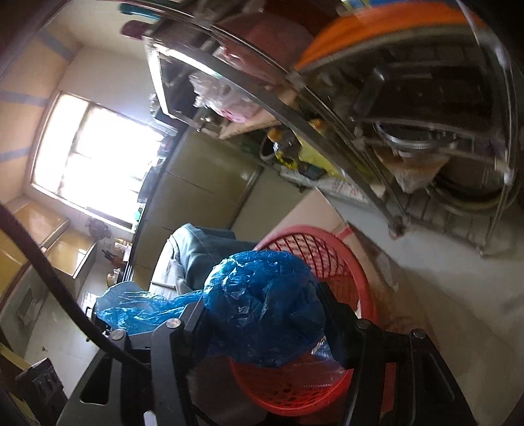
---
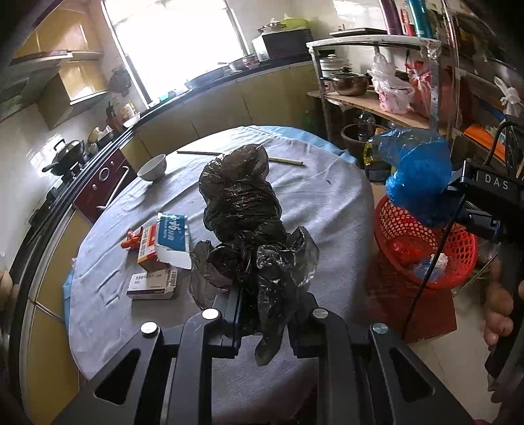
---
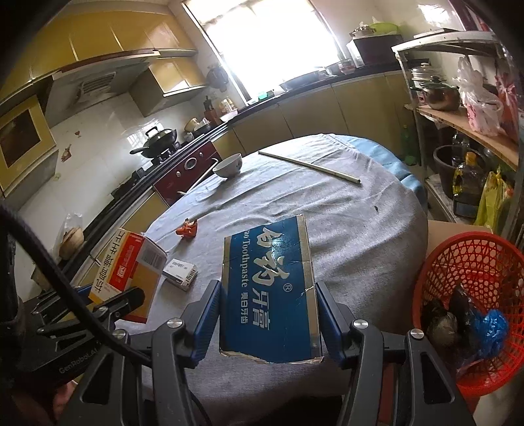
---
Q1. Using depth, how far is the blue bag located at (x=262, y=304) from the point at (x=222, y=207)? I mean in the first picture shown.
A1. 5.2 ft

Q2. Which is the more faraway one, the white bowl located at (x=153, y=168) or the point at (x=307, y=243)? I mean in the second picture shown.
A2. the white bowl located at (x=153, y=168)

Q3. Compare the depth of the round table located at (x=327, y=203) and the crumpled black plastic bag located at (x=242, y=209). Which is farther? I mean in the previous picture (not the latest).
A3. the round table

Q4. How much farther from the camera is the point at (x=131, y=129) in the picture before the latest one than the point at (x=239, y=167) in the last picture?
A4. 1.5 ft

